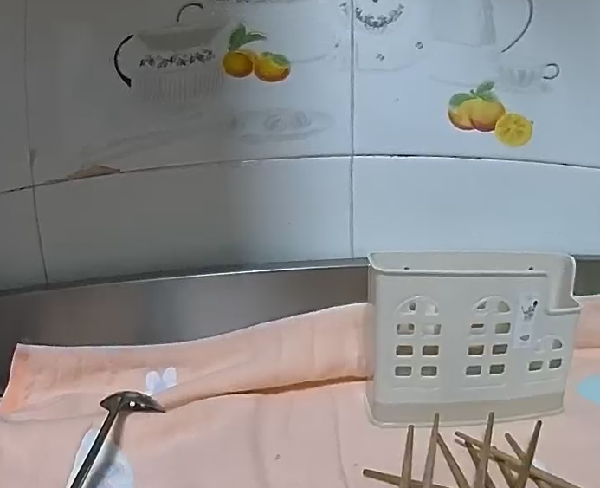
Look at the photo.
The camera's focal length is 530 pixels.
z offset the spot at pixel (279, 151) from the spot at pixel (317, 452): 0.12 meters
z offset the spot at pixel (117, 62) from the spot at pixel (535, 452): 0.10 meters
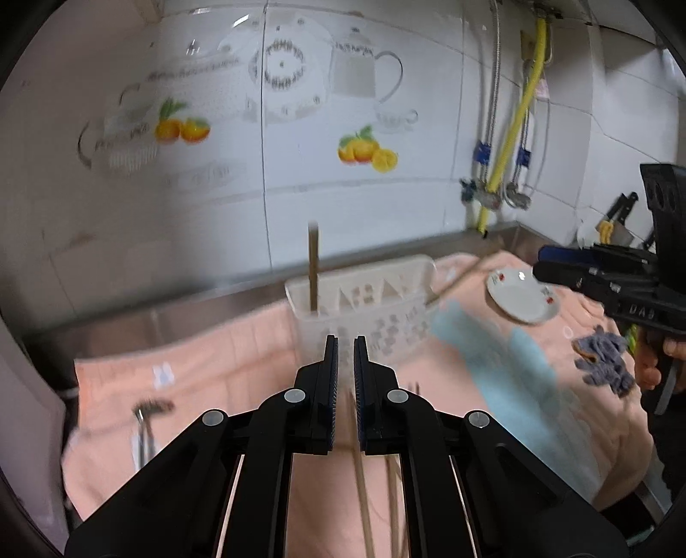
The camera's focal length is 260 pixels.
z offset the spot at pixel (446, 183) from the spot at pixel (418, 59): 0.15 meters
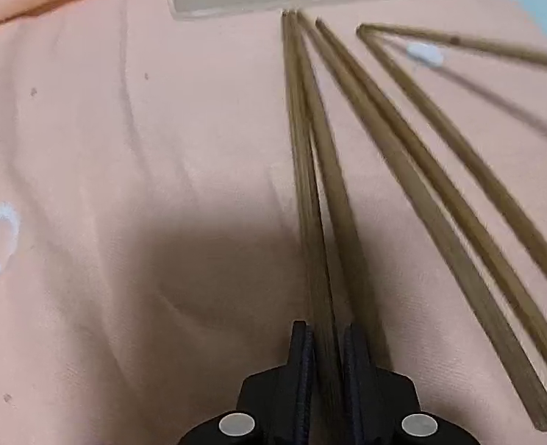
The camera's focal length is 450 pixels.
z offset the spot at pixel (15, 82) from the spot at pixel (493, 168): 0.04 meters
